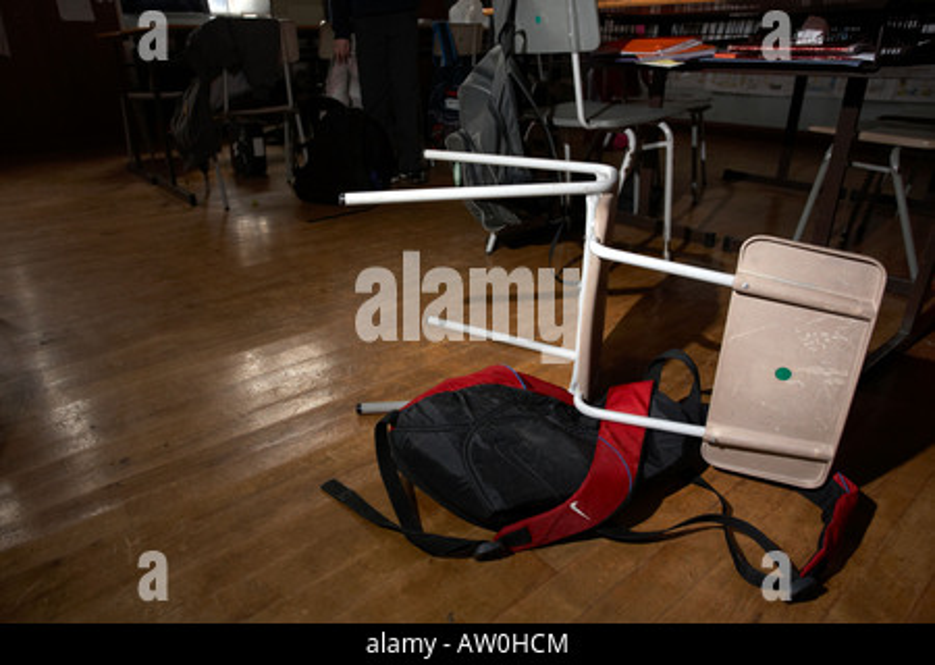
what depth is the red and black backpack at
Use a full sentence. The camera is separated from the red and black backpack by 1200 mm.
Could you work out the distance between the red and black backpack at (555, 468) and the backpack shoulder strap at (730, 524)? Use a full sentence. The red and black backpack at (555, 468) and the backpack shoulder strap at (730, 524) sit about 277 mm from each other.
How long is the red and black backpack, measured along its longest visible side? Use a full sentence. The true length of the red and black backpack, not its pixel size, is 847 mm.
